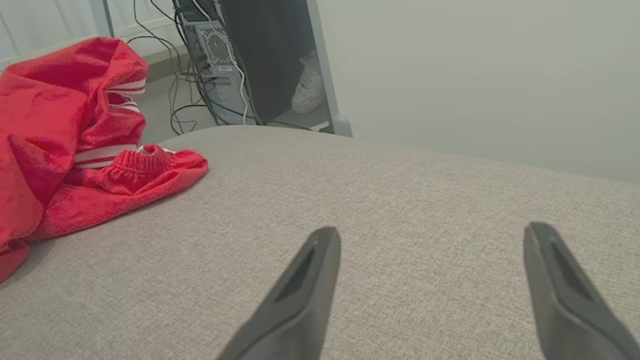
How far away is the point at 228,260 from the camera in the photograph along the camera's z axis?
0.327 meters

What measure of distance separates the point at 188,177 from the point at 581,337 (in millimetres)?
402

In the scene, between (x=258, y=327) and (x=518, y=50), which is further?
(x=518, y=50)

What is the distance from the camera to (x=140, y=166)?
0.421 metres

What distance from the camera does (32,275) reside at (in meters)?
0.374

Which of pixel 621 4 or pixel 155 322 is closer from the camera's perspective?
pixel 155 322

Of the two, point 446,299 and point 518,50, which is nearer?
point 446,299

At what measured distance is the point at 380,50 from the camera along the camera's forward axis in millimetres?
754

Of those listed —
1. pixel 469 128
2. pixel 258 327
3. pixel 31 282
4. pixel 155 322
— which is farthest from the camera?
pixel 469 128

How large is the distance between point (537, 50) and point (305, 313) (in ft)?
1.965

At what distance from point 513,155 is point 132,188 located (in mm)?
512

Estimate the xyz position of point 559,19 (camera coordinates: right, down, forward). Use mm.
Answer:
(303, -207, 531)

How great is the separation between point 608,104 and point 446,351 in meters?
0.485

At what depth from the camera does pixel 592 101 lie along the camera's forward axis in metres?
0.549

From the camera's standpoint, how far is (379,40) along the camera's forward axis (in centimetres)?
74.5

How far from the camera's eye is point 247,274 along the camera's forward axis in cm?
30.7

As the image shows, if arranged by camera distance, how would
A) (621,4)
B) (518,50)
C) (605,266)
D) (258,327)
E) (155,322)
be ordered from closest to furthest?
(258,327) < (605,266) < (155,322) < (621,4) < (518,50)

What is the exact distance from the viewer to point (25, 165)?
0.393 m

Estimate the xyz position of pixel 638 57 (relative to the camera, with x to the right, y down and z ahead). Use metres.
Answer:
(0.384, -0.150, 0.486)

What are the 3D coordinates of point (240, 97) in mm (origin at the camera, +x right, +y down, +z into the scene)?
(-203, -219, 1274)

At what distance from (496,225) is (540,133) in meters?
0.397

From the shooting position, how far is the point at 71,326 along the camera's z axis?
0.308 metres

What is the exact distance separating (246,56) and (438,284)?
1.093 meters
